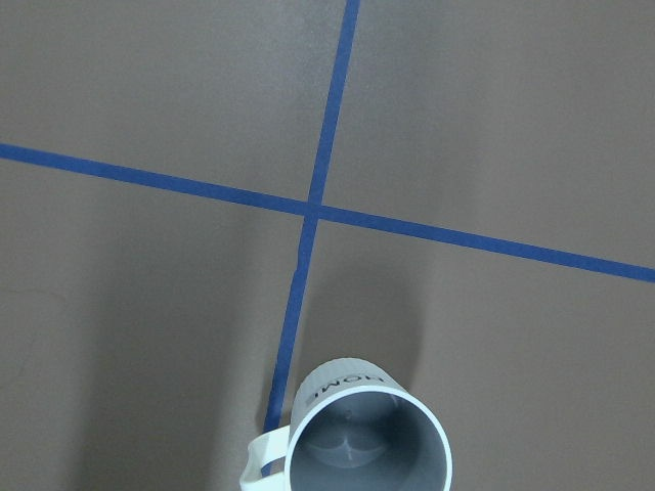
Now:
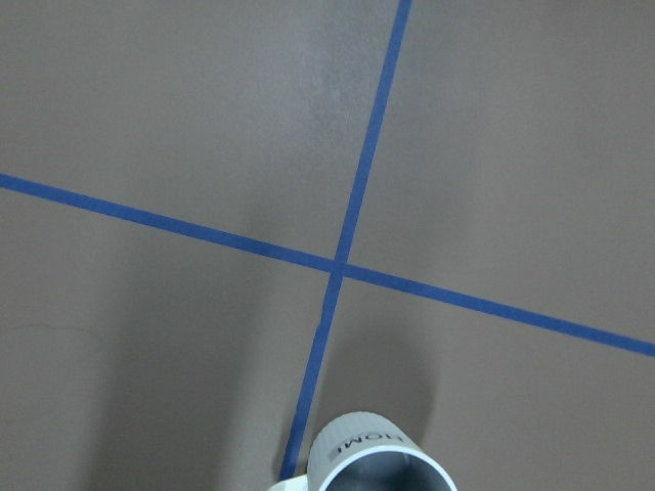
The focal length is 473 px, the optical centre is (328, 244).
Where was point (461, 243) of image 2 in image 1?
[443, 176]
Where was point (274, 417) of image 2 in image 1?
[255, 369]
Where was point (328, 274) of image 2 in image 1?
[301, 217]
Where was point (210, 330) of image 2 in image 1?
[181, 284]
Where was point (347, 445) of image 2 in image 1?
[324, 389]
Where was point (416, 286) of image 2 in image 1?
[396, 225]
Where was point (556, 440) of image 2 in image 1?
[552, 376]
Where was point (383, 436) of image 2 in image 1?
[362, 377]
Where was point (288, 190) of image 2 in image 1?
[253, 130]
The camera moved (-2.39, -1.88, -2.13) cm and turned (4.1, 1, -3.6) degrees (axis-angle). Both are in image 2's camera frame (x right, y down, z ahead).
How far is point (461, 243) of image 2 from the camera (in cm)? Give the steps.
Same point in image 1: (443, 176)
Lens distortion: small
Without the rotation = (443, 176) rotated by (-4.1, -1, 3.6) degrees = (436, 217)
Shift in y = 217 - 243 = -26 px
Pixels from centre = 217 - 244 = -27 px
Depth = (focal length * move down - pixels from centre * move ahead) / shift = (473 * (-1.88) - (-27) * (-2.13)) / (-26) = (-889.24 - 57.51) / (-26) = -946.75 / (-26) = 36.4 cm
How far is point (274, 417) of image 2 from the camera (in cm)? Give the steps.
Same point in image 1: (255, 369)
Lens distortion: small
Without the rotation = (255, 369) rotated by (-4.1, -1, 3.6) degrees = (236, 401)
Shift in x = 236 - 274 = -38 px
Pixels from centre = 236 - 328 = -92 px
Depth = (focal length * move right - pixels from centre * move ahead) / shift = (473 * (-2.39) - (-92) * (-2.13)) / (-38) = (-1130.47 - 195.96) / (-38) = -1326.43 / (-38) = 34.9 cm
